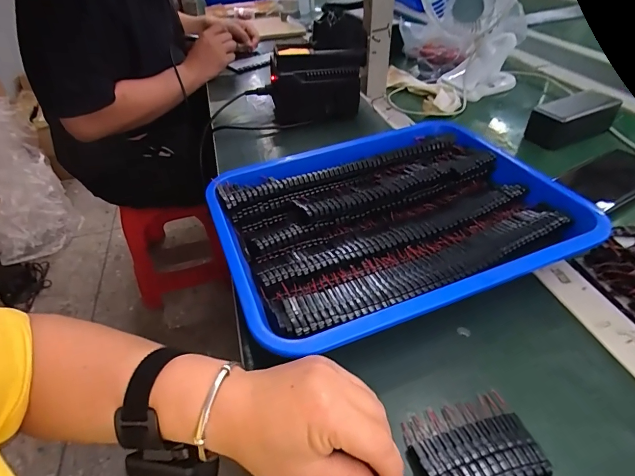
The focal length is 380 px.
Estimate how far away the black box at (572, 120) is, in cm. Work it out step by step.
Opposite edges: (524, 135), (621, 102)
Actual span ≈ 15.4 cm
Apparent span = sqrt((621 - 524)^2 + (135 - 102)^2) = 102 px
Depth = focal length * actual span / apparent span = 380 * 15.4 / 102 = 57.4 cm
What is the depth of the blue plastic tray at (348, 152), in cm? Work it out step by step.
Opposite edges: (249, 329), (605, 215)
Actual span ≈ 41.4 cm
Apparent span = sqrt((605 - 249)^2 + (329 - 215)^2) = 374 px
Depth = focal length * actual span / apparent span = 380 * 41.4 / 374 = 42.1 cm
